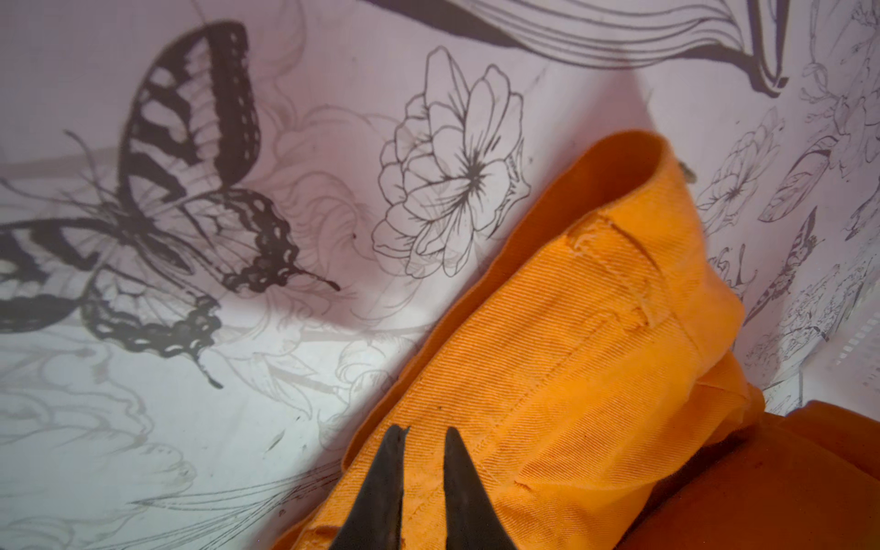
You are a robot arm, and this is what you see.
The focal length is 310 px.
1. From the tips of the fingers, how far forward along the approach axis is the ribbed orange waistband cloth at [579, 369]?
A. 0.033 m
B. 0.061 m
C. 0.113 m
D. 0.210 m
A
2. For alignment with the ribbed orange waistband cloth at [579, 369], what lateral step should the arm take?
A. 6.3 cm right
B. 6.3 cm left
A
